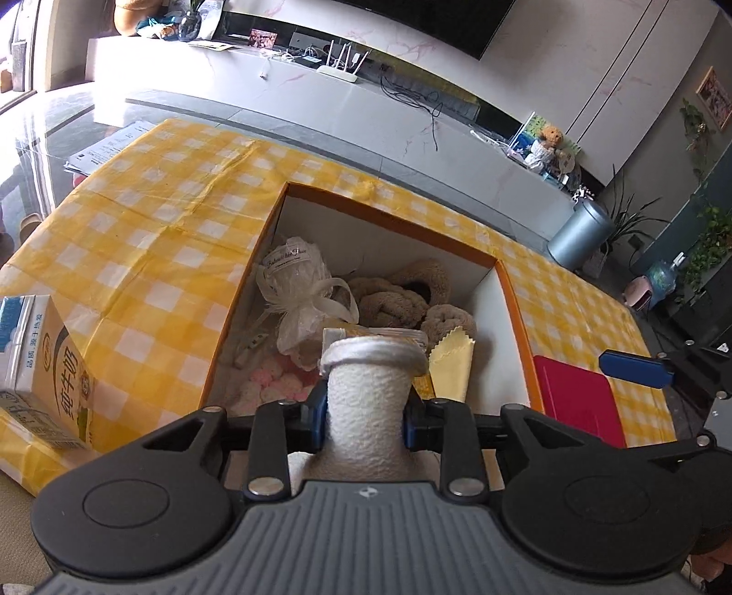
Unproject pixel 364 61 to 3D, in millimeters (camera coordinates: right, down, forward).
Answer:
(-12, -1247, 1420)

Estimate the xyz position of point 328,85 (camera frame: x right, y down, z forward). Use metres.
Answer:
(-0.178, -1.021, 1.342)

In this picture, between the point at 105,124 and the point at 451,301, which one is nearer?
the point at 451,301

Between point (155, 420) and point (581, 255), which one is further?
point (581, 255)

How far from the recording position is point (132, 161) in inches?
14.26

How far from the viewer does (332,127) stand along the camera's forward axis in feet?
4.911

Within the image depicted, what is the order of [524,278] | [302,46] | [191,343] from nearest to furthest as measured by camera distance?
1. [191,343]
2. [524,278]
3. [302,46]

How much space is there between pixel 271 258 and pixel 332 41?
170.8 centimetres

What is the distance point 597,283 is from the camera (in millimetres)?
1739

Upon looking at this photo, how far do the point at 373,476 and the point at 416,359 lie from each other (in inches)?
1.66

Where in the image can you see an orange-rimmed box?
(389, 203)

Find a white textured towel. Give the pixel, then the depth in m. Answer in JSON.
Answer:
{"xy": [368, 407], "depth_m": 0.100}

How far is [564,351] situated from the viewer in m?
0.462

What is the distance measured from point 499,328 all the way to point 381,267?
4.73 inches

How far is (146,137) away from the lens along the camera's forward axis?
16.01 inches

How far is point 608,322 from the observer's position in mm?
599

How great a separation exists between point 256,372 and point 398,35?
1.777 metres

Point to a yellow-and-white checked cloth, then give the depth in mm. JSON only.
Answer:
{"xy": [174, 219], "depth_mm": 330}

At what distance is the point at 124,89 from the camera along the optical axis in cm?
122.9

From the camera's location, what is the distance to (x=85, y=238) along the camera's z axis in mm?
264
